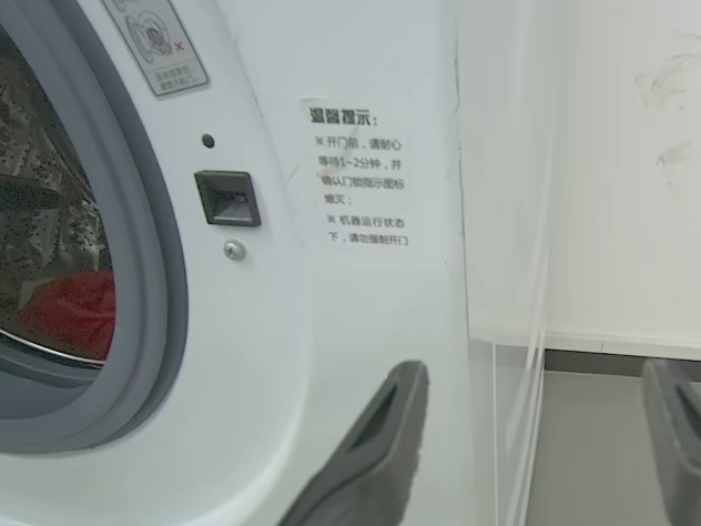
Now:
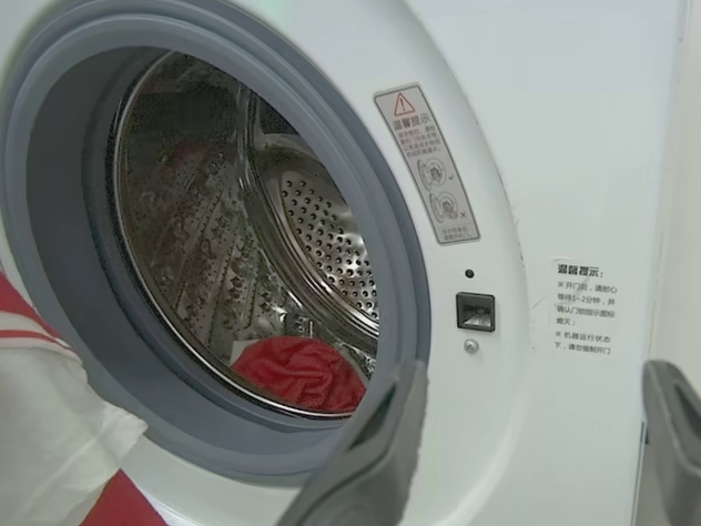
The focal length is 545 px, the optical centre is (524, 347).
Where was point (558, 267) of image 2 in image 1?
[311, 114]
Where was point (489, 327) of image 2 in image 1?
[252, 221]
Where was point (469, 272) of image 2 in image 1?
[207, 138]
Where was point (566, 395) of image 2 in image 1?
[360, 307]
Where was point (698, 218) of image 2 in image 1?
[590, 119]
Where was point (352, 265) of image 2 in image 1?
hidden
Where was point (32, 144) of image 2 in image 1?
out of view
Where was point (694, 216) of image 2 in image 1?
[587, 117]
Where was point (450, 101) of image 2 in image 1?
out of view
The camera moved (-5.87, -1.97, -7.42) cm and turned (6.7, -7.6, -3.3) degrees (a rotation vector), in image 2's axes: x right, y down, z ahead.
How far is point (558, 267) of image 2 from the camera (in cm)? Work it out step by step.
Match in image 1: (311, 114)
Lens distortion: small
Corrected for the turn = (311, 114) rotated by (-6.7, 7.6, 3.3) degrees = (408, 185)
Parallax in x = 408 − 558 = -150 px
Pixels from centre = 408 − 524 = -116 px
Depth = (focal length × move right − pixels from centre × move ahead) / parallax = (545 × (-5.87) − (-116) × (-7.42)) / (-150) = (-3199.15 − 860.72) / (-150) = -4059.87 / (-150) = 27.1 cm
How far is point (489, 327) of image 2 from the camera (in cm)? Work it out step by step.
Match in image 1: (252, 221)
Lens distortion: small
Corrected for the turn = (252, 221) rotated by (-6.7, 7.6, 3.3) degrees = (347, 279)
Parallax in x = 347 − 489 = -142 px
Pixels from centre = 347 − 524 = -177 px
Depth = (focal length × move right − pixels from centre × move ahead) / parallax = (545 × (-5.87) − (-177) × (-7.42)) / (-142) = (-3199.15 − 1313.34) / (-142) = -4512.49 / (-142) = 31.8 cm
